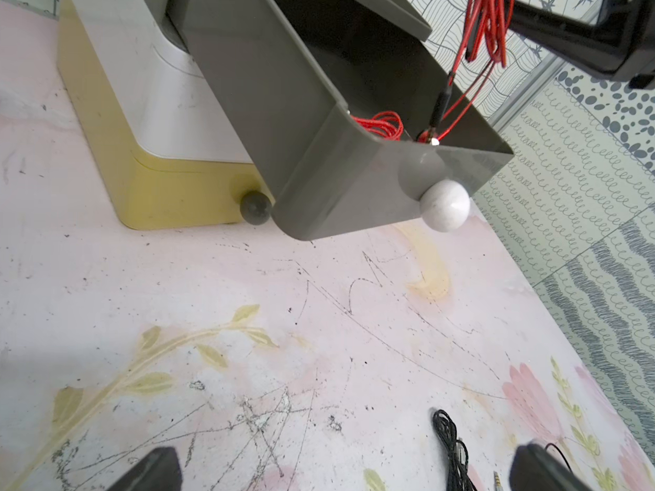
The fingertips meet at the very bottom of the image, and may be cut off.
| delta to the white knob seen at x=444, y=203 (gripper frame) (centimeters; count right and up and forward as positive) | [5.5, 2.8, 12.9] |
